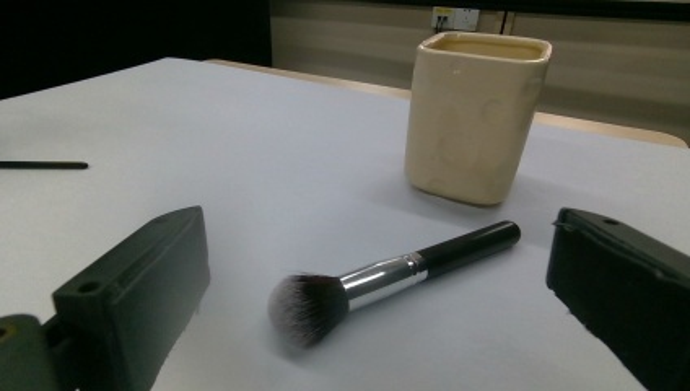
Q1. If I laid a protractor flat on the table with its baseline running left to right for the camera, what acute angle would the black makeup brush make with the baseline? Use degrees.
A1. 23 deg

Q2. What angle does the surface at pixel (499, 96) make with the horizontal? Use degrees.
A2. 89 deg

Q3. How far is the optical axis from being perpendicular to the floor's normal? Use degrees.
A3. 34 deg

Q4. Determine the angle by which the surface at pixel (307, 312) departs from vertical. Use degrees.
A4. 39 deg

